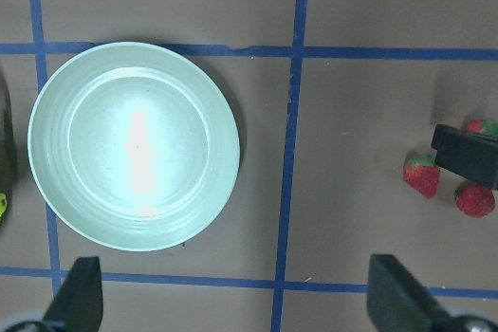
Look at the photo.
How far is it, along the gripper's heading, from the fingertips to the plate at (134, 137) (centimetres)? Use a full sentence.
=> Depth-wise, along the approach, the plate at (134, 137) lies in front of the fingers by 27.1 cm.
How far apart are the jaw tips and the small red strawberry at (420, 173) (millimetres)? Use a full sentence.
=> The distance from the fingertips to the small red strawberry at (420, 173) is 302 mm.
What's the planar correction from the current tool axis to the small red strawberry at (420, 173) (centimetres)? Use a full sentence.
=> Aligning the claw with the small red strawberry at (420, 173) in the tool frame takes 17.9 cm right and 2.5 cm down.
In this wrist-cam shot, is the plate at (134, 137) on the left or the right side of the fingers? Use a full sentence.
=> The plate at (134, 137) lies to the gripper's left.
